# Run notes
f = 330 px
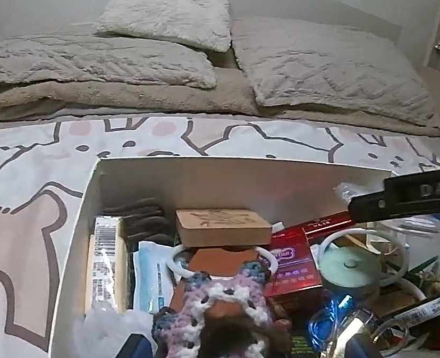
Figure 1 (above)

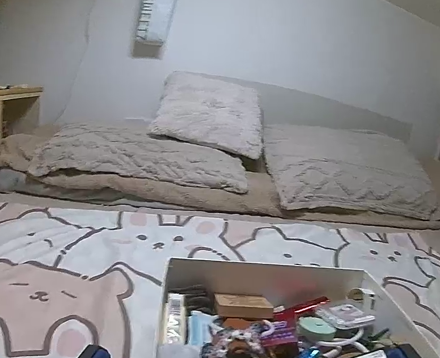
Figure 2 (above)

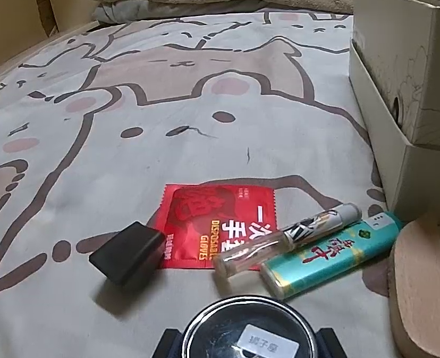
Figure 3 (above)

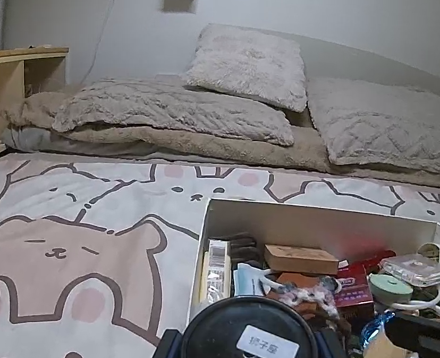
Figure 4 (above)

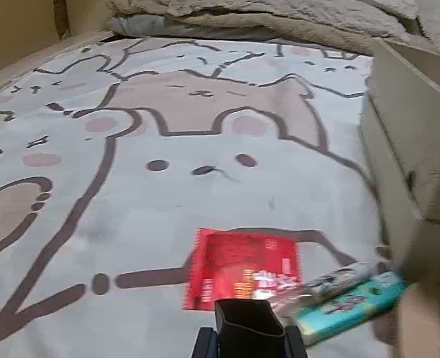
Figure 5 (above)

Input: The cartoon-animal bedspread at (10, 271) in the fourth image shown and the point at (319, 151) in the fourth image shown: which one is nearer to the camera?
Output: the cartoon-animal bedspread at (10, 271) in the fourth image shown
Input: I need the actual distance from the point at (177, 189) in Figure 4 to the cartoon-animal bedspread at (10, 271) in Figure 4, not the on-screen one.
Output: roughly 376mm
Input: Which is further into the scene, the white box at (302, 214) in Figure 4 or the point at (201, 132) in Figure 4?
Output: the point at (201, 132) in Figure 4
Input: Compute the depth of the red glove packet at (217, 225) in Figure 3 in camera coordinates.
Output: roughly 166mm
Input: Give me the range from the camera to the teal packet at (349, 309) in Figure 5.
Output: roughly 155mm
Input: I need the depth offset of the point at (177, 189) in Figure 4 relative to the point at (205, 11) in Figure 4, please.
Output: roughly -474mm
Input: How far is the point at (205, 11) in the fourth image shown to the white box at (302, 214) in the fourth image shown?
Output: roughly 1059mm
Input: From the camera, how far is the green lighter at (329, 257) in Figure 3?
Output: roughly 138mm
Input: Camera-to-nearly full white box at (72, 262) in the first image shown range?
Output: roughly 163mm
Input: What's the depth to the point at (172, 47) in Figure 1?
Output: roughly 835mm
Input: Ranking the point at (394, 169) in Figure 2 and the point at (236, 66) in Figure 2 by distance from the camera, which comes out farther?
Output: the point at (236, 66) in Figure 2
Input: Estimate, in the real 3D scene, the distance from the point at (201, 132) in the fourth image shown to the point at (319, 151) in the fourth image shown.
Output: roughly 326mm
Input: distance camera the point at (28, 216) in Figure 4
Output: roughly 512mm
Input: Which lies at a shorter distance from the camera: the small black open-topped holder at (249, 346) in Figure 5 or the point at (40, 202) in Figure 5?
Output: the small black open-topped holder at (249, 346) in Figure 5
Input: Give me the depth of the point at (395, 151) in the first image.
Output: roughly 743mm
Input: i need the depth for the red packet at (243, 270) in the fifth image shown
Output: roughly 183mm
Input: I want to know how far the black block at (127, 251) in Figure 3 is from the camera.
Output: roughly 134mm
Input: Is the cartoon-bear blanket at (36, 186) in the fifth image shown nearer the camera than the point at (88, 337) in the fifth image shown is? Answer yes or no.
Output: no
